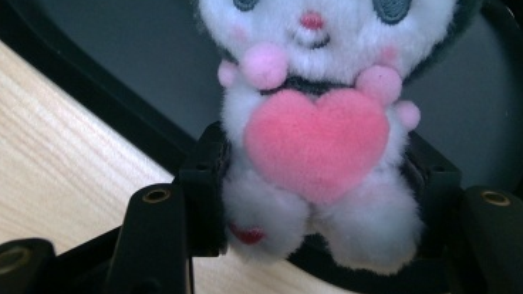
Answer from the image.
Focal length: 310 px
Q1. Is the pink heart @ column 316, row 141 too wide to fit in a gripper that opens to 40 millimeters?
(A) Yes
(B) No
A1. B

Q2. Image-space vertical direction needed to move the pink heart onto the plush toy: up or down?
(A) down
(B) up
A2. B

